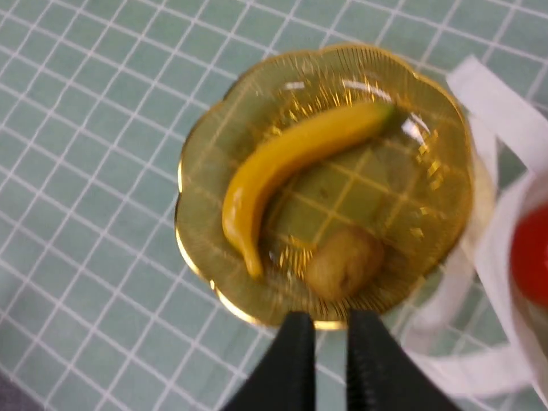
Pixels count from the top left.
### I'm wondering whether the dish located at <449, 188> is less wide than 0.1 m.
Nope

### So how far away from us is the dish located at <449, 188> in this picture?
0.387 m

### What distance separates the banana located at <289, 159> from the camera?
0.410 m

